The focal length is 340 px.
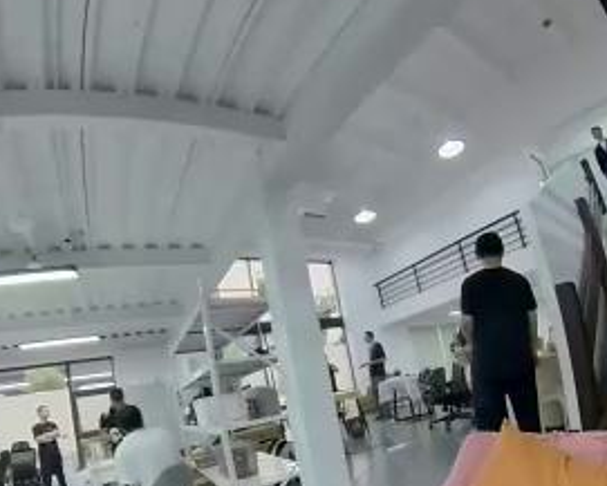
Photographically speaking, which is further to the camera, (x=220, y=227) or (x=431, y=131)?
(x=431, y=131)

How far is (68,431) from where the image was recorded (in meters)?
4.308

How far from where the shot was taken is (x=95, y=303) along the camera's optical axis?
4.250 m

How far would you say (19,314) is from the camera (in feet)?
12.888

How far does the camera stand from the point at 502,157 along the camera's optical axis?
636.2cm

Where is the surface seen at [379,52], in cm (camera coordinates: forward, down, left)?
(161.1, -92.3, -34.0)

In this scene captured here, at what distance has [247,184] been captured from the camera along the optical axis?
2588 mm

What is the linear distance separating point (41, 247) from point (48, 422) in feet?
10.497

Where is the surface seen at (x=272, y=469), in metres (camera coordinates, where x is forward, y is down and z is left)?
(1.985, 1.538, 0.246)

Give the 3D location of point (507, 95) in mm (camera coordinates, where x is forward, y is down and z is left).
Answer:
(5330, -2690, -3302)

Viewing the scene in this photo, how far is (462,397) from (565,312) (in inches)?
75.82

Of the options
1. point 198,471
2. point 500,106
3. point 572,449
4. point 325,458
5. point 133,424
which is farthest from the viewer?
point 500,106

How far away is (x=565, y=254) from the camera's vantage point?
2673 mm

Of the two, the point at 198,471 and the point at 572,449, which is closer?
the point at 572,449

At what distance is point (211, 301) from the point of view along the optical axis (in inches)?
87.88

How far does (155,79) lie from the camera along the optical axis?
181.6cm

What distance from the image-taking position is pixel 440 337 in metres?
6.713

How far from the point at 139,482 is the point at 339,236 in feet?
21.264

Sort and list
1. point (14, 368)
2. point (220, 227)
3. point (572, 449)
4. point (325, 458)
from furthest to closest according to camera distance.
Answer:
point (14, 368) > point (220, 227) > point (325, 458) > point (572, 449)

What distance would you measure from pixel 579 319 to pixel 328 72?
236.6 centimetres

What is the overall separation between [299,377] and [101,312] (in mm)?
3778

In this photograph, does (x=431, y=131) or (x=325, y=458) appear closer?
(x=325, y=458)

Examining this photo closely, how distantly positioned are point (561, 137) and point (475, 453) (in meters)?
7.090
